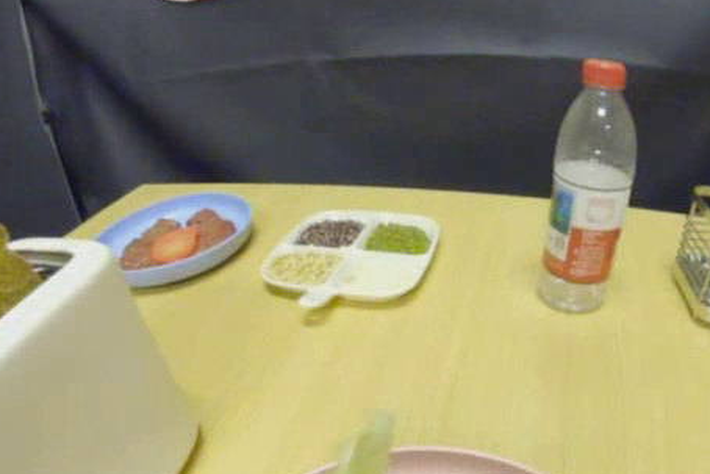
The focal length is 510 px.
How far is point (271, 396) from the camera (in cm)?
35.5
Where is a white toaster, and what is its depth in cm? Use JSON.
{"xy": [7, 452], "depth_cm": 16.6}
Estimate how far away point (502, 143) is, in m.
0.70
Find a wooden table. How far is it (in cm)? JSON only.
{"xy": [681, 404], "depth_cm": 30.6}
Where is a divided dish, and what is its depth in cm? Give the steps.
Location: (354, 254)
Endpoints: (262, 265), (436, 249)
Size in pixels = √((436 - 262)² + (265 - 249)²) = 175 px
Actual size ≈ 17.3 cm
Depth = focal length × actual size / size in pixels = 510 × 17.3 / 175 = 50.4 cm
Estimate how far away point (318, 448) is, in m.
0.31
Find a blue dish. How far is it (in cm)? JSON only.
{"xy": [175, 235], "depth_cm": 53.4}
